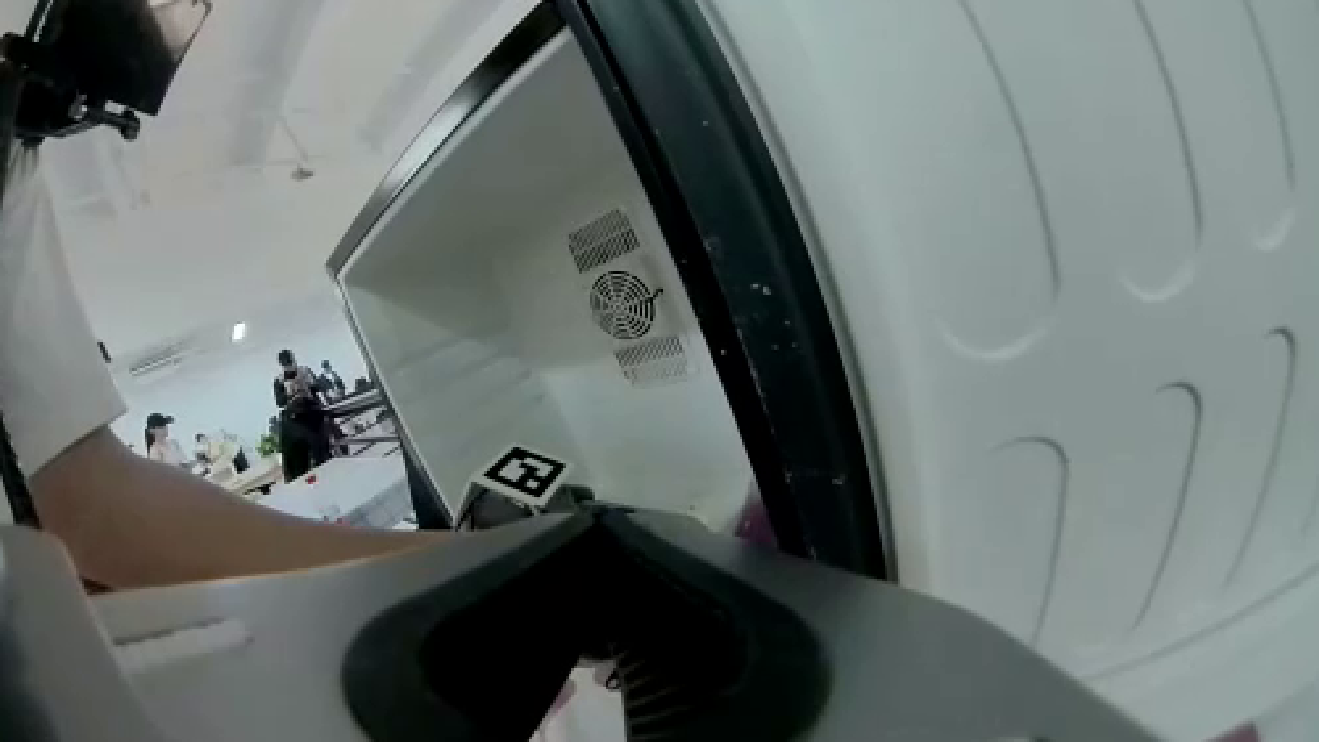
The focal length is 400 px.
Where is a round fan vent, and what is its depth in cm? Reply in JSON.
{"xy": [622, 306], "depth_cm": 46.3}
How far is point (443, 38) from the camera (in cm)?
302.0
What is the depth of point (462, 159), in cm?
25.4
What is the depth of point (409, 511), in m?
1.158
